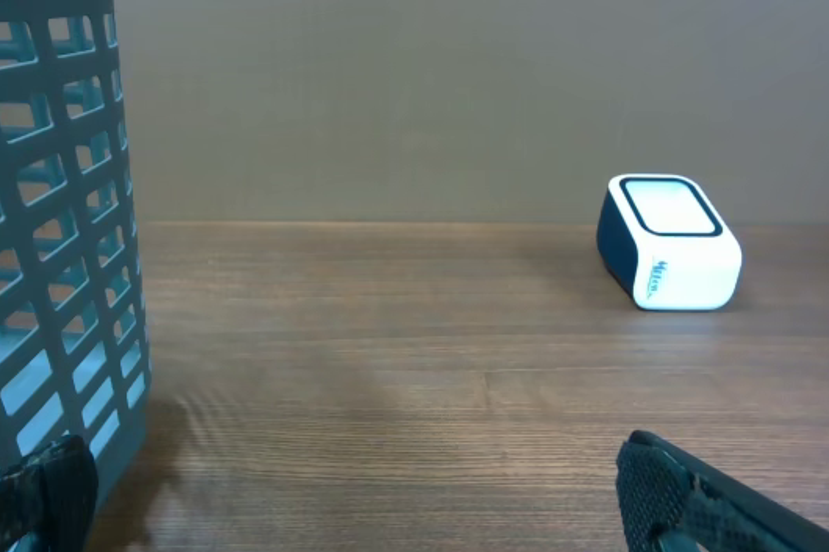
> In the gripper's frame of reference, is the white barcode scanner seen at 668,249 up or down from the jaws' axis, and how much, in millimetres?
Move the gripper 90 millimetres down.
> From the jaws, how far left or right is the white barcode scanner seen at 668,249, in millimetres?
Close to 259 millimetres to the right.
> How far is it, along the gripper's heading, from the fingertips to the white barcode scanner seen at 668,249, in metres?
It's 0.324 metres.
